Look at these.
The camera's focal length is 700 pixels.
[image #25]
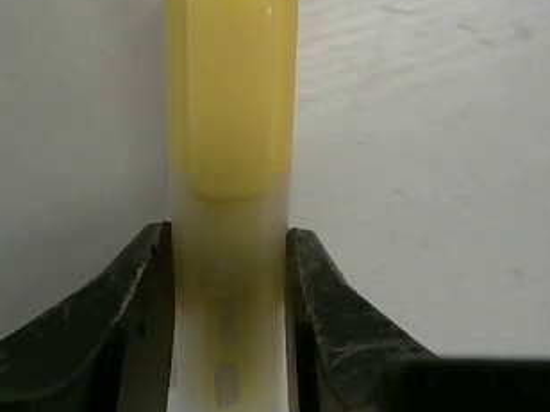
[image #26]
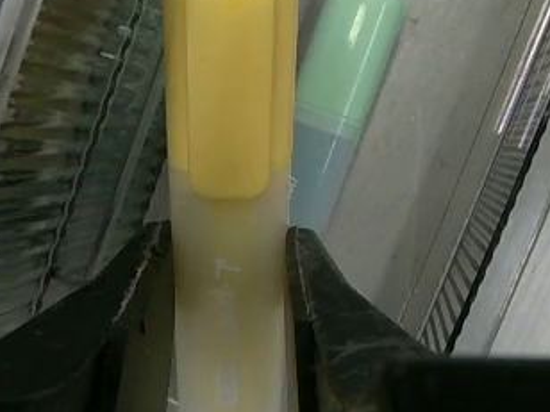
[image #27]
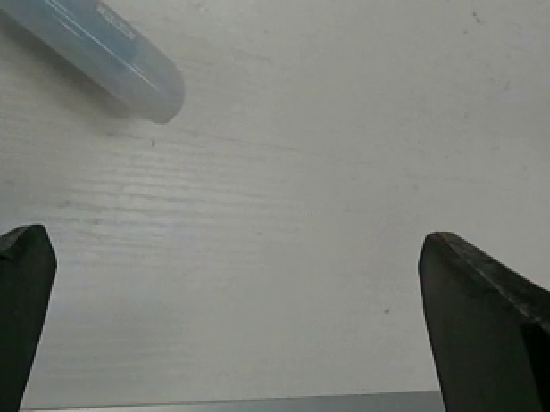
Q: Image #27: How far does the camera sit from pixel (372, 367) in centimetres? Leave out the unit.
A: 28.8
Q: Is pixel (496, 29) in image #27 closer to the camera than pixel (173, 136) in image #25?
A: No
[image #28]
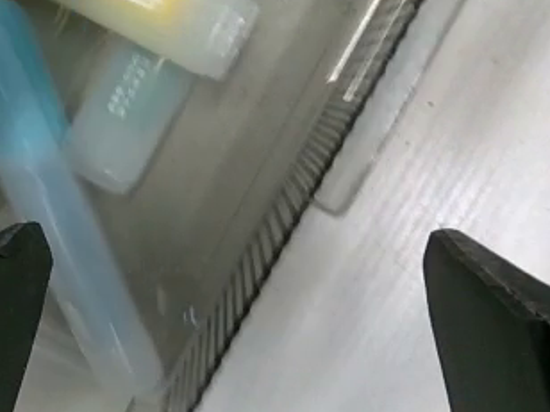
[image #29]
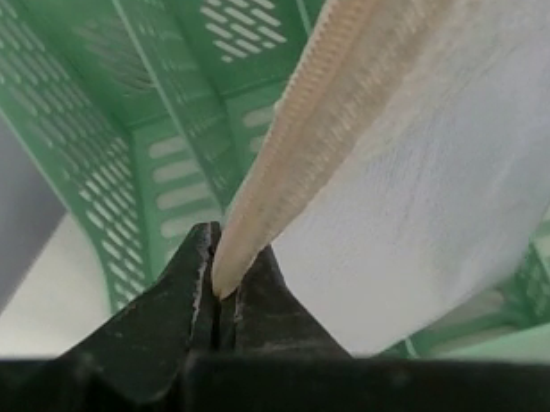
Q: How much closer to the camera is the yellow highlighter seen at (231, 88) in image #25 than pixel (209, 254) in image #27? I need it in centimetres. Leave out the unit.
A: 11.3
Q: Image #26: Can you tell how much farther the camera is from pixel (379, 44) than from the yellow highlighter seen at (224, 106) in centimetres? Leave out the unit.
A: 10.6
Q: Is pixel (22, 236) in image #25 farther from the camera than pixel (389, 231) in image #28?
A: No
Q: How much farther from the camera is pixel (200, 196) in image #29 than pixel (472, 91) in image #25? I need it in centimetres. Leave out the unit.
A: 36.0
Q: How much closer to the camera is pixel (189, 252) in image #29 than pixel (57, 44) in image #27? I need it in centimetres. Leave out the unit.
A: 4.8
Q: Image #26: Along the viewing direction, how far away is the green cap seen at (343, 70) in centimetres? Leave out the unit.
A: 23.0
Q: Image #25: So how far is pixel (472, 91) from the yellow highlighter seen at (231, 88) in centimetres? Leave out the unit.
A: 7.4
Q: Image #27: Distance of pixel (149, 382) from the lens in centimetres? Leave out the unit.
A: 23.5
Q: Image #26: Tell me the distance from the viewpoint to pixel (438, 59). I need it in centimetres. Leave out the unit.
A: 22.5
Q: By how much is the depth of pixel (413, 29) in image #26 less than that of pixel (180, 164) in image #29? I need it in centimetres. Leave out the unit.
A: 31.9
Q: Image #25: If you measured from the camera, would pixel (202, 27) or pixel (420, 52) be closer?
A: pixel (202, 27)
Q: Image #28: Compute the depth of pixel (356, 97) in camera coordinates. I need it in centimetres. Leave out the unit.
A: 21.7
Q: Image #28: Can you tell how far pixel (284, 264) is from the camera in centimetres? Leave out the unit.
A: 22.5
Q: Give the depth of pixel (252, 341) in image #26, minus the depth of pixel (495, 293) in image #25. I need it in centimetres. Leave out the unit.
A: -4.6
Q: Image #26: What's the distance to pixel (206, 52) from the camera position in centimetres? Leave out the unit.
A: 11.7
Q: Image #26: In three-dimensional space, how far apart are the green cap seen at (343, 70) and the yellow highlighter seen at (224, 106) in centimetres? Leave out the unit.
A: 11.7
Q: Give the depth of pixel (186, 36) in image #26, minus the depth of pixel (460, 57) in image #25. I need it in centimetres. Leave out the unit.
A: -4.9
